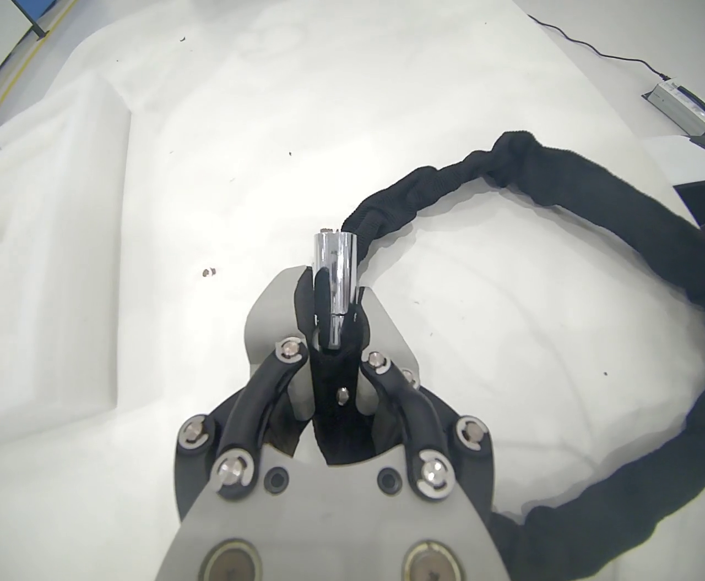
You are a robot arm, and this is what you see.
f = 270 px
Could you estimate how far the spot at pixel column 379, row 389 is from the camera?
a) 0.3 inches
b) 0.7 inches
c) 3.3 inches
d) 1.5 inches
c) 3.3 inches

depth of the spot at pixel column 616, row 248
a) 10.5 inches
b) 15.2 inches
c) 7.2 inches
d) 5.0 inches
d) 5.0 inches

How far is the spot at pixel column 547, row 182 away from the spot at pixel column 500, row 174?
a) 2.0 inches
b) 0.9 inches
b) 0.9 inches

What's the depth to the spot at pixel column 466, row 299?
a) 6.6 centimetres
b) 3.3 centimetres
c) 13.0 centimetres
c) 13.0 centimetres

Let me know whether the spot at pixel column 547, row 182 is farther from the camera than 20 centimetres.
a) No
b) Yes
a) No

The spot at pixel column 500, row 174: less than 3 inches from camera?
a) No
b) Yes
a) No

